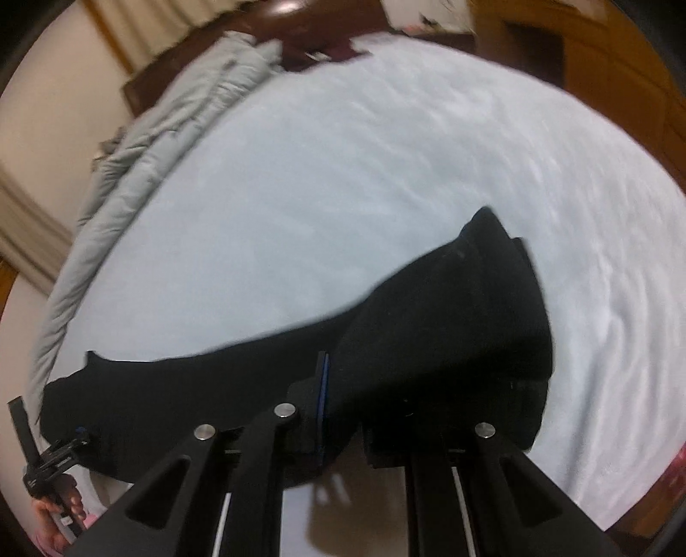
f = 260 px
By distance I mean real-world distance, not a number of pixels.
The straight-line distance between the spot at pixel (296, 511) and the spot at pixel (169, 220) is 57 centimetres.
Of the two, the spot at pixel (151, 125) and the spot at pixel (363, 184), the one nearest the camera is the spot at pixel (363, 184).
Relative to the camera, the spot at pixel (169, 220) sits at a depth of 47 centimetres.
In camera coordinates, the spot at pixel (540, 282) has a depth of 16 centimetres.
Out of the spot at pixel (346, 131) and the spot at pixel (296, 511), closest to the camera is the spot at pixel (296, 511).
